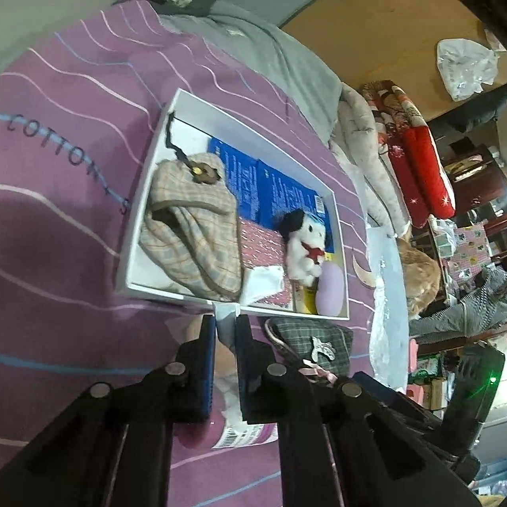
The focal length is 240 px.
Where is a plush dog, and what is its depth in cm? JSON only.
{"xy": [301, 229], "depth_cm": 24.1}
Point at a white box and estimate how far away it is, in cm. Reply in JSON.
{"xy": [198, 122], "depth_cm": 22.7}
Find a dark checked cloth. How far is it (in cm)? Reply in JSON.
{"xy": [297, 333], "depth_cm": 20.4}
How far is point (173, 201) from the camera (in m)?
0.149
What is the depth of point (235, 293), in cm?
16.9
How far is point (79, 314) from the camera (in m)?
0.122
